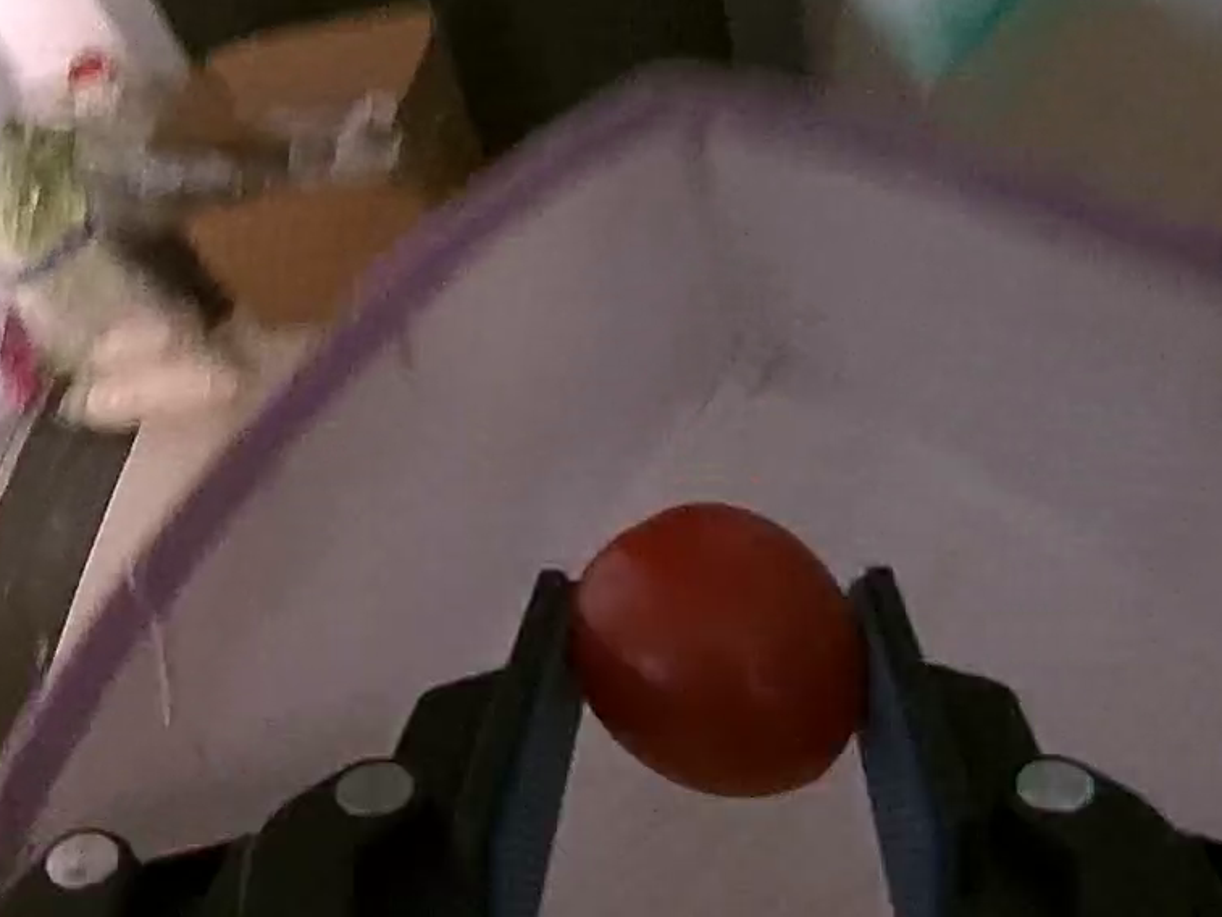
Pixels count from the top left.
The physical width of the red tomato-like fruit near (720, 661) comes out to 3.1 centimeters.
